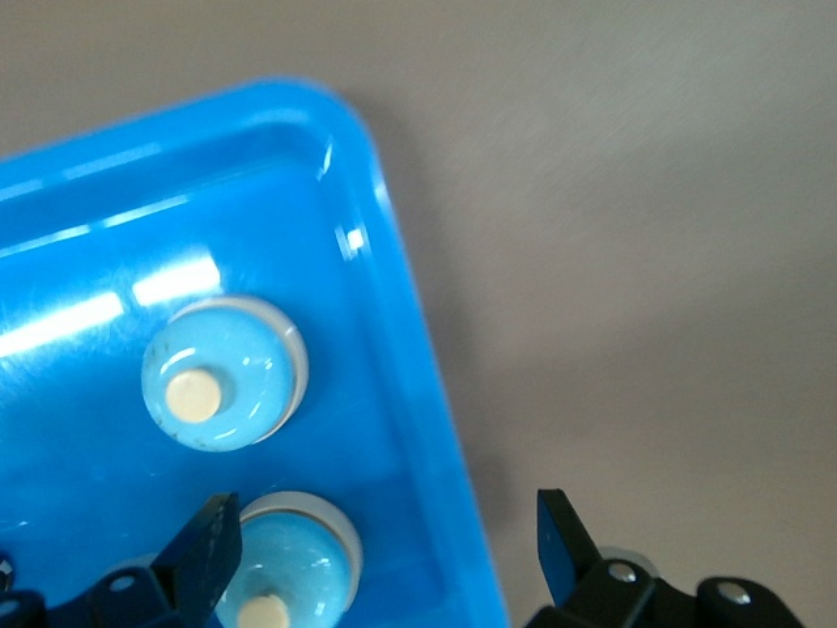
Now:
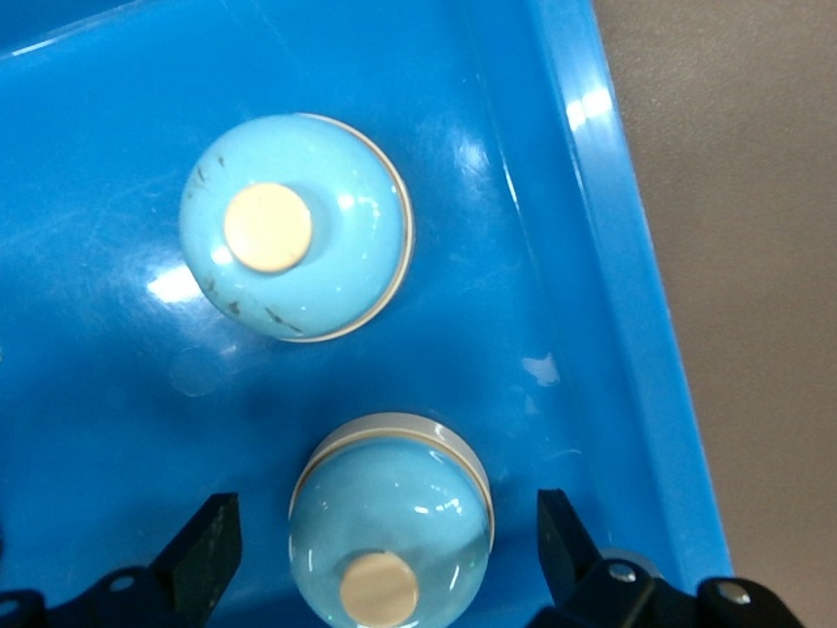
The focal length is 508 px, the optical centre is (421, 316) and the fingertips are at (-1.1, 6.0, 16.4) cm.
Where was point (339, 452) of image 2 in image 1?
[251, 520]
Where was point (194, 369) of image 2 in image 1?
[154, 457]
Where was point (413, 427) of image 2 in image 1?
[301, 505]
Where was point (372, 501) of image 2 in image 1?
[265, 559]
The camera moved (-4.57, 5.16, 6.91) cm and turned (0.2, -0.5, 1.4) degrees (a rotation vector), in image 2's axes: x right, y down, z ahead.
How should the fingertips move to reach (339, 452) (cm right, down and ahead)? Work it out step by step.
Same point in image 1: (251, 520)
Lens distortion: small
Corrected for the turn = (251, 520) rotated by (-0.2, 0.5, -1.4) degrees = (261, 526)
Parallax in x = 261 - 339 = -78 px
Pixels from centre = 261 - 421 = -160 px
Depth = (focal length * move right - pixels from centre * move ahead) / parallax = (508 * (-4.57) - (-160) * 6.91) / (-78) = (-2321.56 - (-1105.6)) / (-78) = -1215.96 / (-78) = 15.6 cm
Right of the camera = (x - centre x) * depth / focal length = (339 - 421) * 15.6 / 508 = -2.5 cm
Down from the camera = (y - centre y) * depth / focal length = (452 - 316) * 15.6 / 508 = 4.2 cm
From the fingertips = (right, down, depth) - fingertips = (-2.5, 4.2, 15.6) - (-1.1, 6.0, 16.4) = (-1.4, -1.8, -0.8) cm
Would the fingertips close on that exact spot? no
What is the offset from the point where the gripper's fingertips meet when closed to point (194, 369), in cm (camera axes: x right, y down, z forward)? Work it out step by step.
Same point in image 1: (154, 457)
Lens distortion: small
Corrected for the turn = (154, 457) rotated by (-0.2, 0.5, -1.4) degrees = (163, 465)
Parallax in y = 465 - 369 = 96 px
Pixels from centre = 465 - 316 = 149 px
Depth = (focal length * move down - pixels from centre * move ahead) / parallax = (508 * 5.16 - 149 * 6.91) / 96 = (2621.28 - 1029.59) / 96 = 1591.69 / 96 = 16.6 cm
Right of the camera = (x - centre x) * depth / focal length = (194 - 421) * 16.6 / 508 = -7.4 cm
Down from the camera = (y - centre y) * depth / focal length = (369 - 316) * 16.6 / 508 = 1.7 cm
From the fingertips = (right, down, depth) - fingertips = (-7.4, 1.7, 16.6) - (-1.1, 6.0, 16.4) = (-6.3, -4.3, 0.2) cm
Would the fingertips close on that exact spot? no
